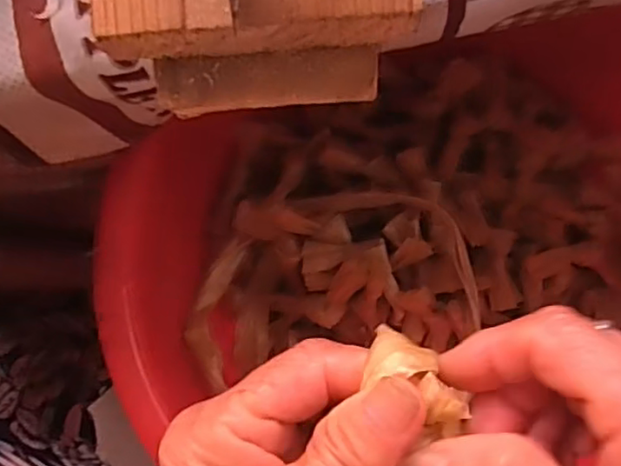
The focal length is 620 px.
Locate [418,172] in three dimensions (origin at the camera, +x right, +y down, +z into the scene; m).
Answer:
(0.067, -0.037, 0.376)

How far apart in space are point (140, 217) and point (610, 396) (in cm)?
23.1

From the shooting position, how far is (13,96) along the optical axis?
22.1cm

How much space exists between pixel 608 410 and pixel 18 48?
20.6cm

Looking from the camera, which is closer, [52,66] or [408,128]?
[52,66]

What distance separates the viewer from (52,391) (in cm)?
36.2

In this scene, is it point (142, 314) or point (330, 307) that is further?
point (330, 307)

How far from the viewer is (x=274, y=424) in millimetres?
178

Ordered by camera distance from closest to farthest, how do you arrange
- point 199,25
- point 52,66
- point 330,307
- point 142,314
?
point 199,25 < point 52,66 < point 142,314 < point 330,307

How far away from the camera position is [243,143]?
1.321ft

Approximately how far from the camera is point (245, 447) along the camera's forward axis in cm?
17.3

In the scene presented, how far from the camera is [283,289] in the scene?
1.363 feet

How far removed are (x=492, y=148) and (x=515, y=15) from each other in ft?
0.557

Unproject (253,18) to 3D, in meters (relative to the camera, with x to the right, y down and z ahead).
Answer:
(-0.014, -0.057, 0.170)

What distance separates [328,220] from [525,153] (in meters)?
0.132

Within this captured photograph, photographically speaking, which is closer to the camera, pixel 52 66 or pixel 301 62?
pixel 301 62

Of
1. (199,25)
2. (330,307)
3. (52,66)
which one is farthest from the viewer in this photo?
(330,307)

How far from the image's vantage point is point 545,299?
0.379 meters

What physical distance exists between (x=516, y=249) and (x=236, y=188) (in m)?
0.185

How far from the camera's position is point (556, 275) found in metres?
0.379

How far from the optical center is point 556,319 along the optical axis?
158 mm

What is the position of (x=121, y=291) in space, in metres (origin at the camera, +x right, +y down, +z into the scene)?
(-0.085, 0.027, 0.305)

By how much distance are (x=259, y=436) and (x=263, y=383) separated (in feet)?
0.046
